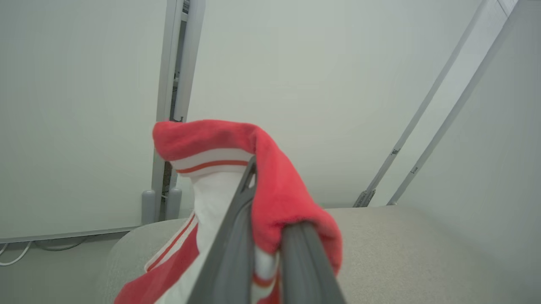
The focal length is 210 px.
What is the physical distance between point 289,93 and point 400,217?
604mm

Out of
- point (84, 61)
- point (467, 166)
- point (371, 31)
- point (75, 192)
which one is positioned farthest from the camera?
point (467, 166)

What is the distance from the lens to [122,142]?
54.4 centimetres

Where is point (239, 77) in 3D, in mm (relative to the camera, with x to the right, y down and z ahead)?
(-82, -202, 575)

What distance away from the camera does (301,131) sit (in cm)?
76.2

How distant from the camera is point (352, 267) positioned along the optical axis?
1.496ft

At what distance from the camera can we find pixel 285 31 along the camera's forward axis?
1.814 feet

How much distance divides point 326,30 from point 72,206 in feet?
2.94

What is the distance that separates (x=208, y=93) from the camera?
0.57 metres

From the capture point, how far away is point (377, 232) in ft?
1.99

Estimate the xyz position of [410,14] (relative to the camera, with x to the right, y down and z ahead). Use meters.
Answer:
(0.473, -0.452, 0.665)

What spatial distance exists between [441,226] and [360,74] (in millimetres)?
677

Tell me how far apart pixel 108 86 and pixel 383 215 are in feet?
2.95

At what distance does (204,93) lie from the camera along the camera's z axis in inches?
22.14

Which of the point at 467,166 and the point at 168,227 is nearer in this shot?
the point at 168,227

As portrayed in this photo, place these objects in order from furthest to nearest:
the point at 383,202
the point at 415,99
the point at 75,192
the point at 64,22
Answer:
the point at 383,202 → the point at 415,99 → the point at 75,192 → the point at 64,22

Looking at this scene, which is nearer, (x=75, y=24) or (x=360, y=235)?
(x=75, y=24)

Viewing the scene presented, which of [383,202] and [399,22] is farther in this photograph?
[383,202]

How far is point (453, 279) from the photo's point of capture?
1.688 ft

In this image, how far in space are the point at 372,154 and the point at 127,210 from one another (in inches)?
41.04

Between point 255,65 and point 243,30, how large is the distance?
0.09 meters

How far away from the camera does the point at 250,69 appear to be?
1.883 feet

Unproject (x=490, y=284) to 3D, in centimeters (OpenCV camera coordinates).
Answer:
(64.3, 39.1, 54.7)
